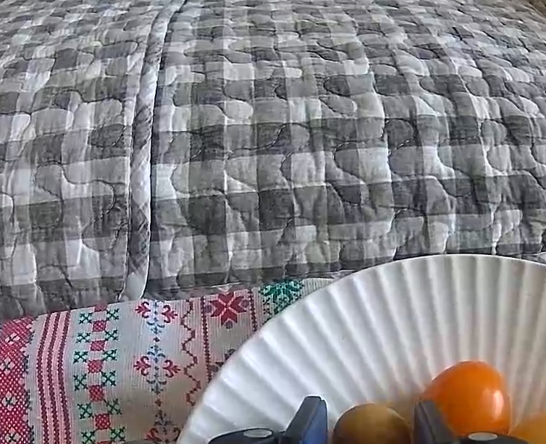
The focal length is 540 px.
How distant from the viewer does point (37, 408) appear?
193 mm

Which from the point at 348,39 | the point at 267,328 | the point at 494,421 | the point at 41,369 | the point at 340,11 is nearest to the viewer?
the point at 494,421

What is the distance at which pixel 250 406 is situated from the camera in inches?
6.42

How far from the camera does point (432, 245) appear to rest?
0.775 ft

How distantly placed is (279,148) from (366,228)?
0.054 meters

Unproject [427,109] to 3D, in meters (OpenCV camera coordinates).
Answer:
(0.074, -0.056, 0.254)

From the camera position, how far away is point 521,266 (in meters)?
0.194

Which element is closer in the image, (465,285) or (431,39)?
(465,285)

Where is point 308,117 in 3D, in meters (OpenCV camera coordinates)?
(0.016, -0.049, 0.252)

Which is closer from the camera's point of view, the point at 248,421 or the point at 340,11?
the point at 248,421

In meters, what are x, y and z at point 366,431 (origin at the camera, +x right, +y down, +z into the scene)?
(0.027, 0.062, 0.151)

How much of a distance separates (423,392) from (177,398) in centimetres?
9.0

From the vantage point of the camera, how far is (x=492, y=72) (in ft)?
0.905

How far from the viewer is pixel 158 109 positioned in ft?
0.838

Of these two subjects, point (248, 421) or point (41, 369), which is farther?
point (41, 369)

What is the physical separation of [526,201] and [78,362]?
211mm

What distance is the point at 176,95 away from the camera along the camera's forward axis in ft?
0.861

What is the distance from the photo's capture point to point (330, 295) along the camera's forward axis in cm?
18.8

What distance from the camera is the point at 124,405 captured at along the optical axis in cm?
19.1

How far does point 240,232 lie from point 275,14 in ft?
0.556

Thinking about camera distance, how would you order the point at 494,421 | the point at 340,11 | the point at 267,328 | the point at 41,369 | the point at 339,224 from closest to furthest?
the point at 494,421
the point at 267,328
the point at 41,369
the point at 339,224
the point at 340,11

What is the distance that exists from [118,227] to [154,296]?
3.5cm

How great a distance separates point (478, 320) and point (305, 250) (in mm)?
83
